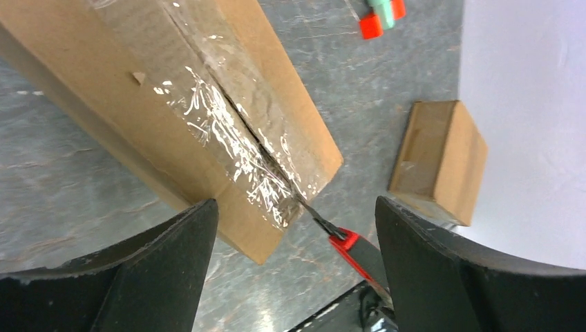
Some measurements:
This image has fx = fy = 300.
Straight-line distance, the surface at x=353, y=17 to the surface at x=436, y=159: 9 inches.
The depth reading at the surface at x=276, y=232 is 7 inches.
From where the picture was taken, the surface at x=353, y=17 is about 15 inches away.
